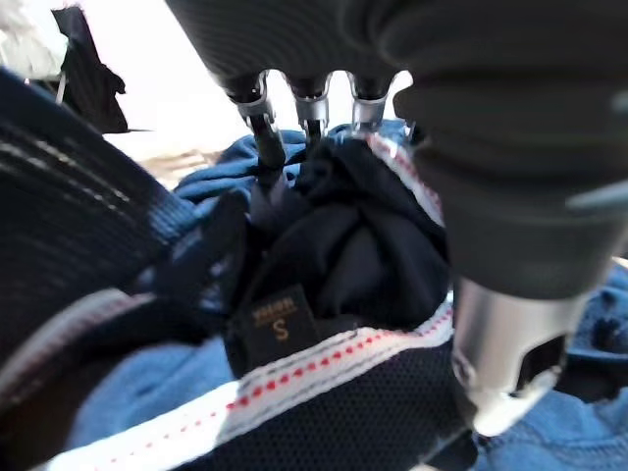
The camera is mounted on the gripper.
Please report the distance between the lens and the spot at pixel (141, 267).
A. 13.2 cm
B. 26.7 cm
A

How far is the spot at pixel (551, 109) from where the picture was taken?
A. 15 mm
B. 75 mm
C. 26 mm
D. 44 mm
D

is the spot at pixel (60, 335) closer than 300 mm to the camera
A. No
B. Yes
B

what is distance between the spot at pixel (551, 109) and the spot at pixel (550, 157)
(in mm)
8 mm

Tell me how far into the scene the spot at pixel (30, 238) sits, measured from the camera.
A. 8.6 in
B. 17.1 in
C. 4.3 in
C

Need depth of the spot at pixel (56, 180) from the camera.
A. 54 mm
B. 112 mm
B

